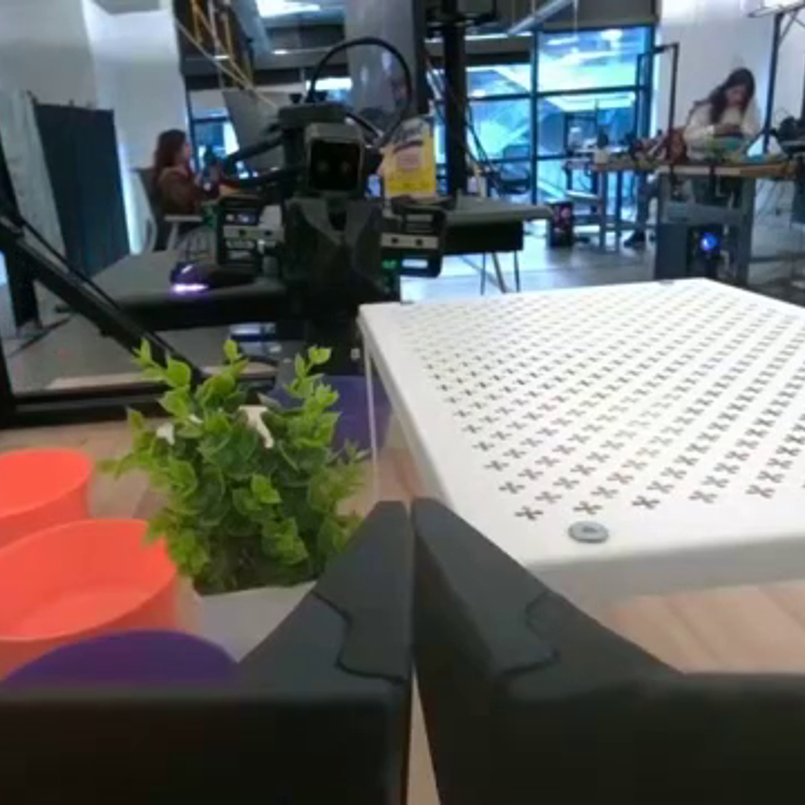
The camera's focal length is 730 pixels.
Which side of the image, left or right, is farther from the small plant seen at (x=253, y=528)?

Right.

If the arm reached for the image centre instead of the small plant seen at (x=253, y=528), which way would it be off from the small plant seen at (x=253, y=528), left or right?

Right.

